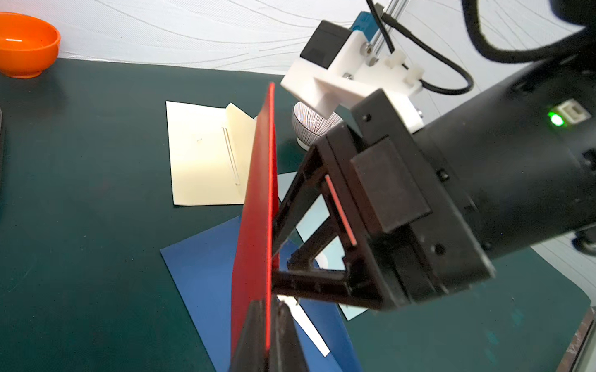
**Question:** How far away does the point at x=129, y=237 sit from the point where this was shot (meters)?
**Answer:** about 0.296 meters

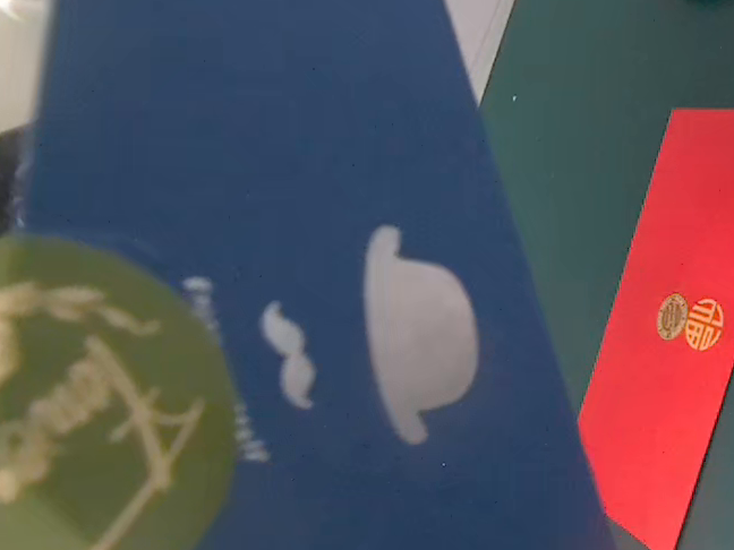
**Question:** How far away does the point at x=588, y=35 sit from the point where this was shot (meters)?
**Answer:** about 0.536 meters

